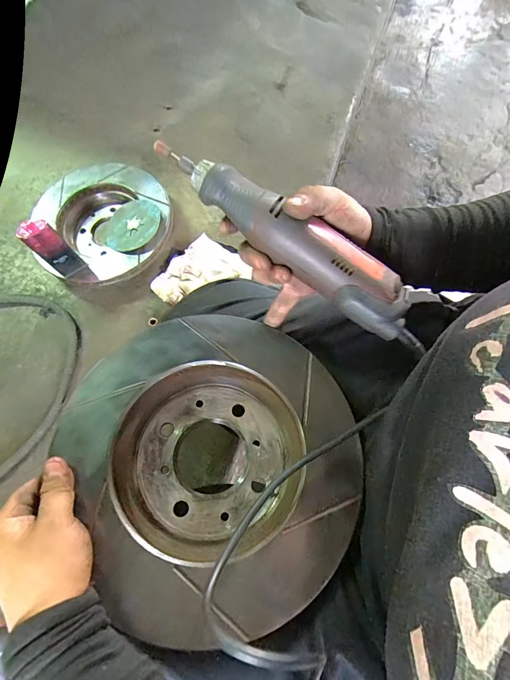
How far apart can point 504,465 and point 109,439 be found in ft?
0.883

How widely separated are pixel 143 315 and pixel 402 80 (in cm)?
112.6

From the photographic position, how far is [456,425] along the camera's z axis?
17.2 centimetres

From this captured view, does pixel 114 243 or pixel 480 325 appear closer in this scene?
pixel 480 325

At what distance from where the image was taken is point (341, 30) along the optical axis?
2.654 ft

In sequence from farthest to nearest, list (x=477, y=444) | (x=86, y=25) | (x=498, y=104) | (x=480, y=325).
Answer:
(x=498, y=104) > (x=86, y=25) > (x=480, y=325) > (x=477, y=444)

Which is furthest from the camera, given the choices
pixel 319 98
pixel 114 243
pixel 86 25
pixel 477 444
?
pixel 86 25

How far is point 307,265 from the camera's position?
27.4 centimetres

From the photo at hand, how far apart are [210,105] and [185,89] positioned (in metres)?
0.100

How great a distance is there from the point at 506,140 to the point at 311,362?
1081mm

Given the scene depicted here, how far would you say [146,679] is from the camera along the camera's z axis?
0.703ft

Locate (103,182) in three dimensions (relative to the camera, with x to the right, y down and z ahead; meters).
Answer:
(-0.289, -0.302, 0.670)

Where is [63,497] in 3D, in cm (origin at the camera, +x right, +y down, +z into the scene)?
(-14.0, 11.4, 25.5)

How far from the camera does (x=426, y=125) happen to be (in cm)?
102.5

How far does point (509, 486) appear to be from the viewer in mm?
147

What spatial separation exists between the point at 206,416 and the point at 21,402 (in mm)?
405

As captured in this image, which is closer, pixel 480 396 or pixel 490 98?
pixel 480 396

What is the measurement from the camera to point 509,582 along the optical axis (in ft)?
0.419

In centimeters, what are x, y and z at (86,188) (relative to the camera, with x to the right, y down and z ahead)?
(-32.1, -29.0, 66.9)

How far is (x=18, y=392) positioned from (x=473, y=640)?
0.649 metres

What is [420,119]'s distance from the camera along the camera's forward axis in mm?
1037

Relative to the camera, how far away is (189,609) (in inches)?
9.70

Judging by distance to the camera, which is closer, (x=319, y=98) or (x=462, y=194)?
(x=319, y=98)
